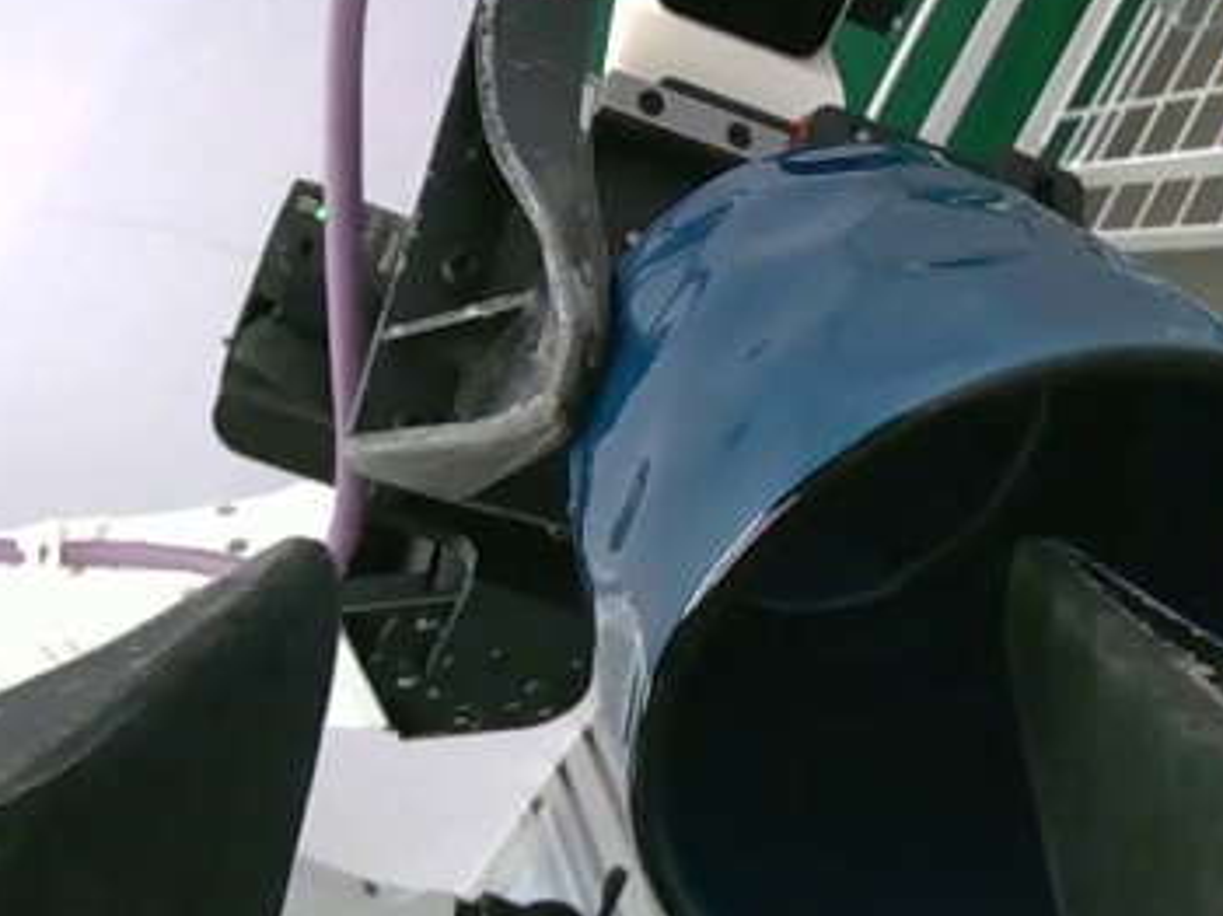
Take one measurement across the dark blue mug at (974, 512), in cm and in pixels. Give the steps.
Actual size ≈ 7.6 cm
Opposite edges: (632, 818), (1204, 309)
Size in pixels = √((1204 - 632)² + (818 - 309)²) = 766 px
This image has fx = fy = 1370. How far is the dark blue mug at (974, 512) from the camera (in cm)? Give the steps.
Depth = focal length · actual size / size in pixels = 1370 · 7.6 / 766 = 13.6 cm
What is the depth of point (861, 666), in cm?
19.4
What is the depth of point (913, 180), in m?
0.177
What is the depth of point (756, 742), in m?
0.175
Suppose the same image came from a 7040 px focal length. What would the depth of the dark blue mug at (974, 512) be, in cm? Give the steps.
Depth = focal length · actual size / size in pixels = 7040 · 7.6 / 766 = 69.8 cm
